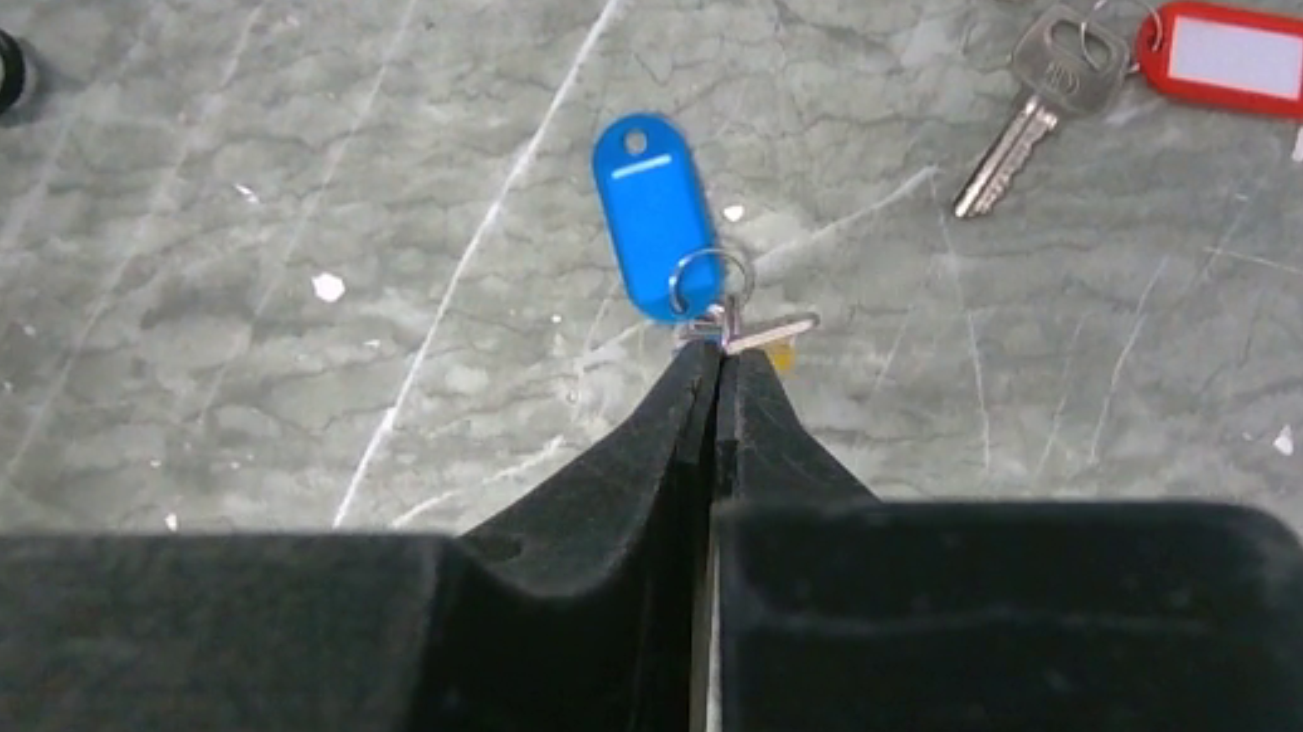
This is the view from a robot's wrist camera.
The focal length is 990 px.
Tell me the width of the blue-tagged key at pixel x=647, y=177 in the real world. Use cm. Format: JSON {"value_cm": 2.3}
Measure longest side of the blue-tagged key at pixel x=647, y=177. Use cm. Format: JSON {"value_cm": 4.7}
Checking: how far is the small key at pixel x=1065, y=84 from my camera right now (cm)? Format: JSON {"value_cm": 22.3}
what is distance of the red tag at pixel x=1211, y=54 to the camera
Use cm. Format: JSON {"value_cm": 21.8}
